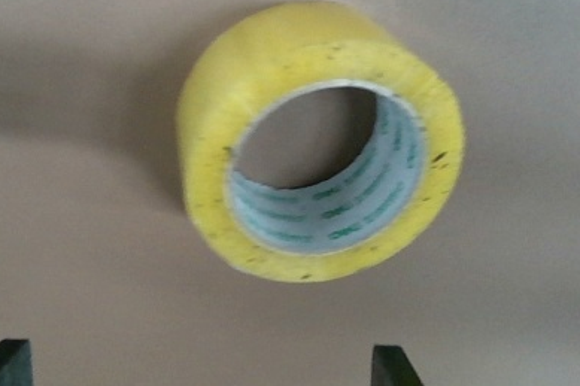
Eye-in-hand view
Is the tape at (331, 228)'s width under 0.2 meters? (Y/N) Y
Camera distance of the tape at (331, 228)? 26 centimeters
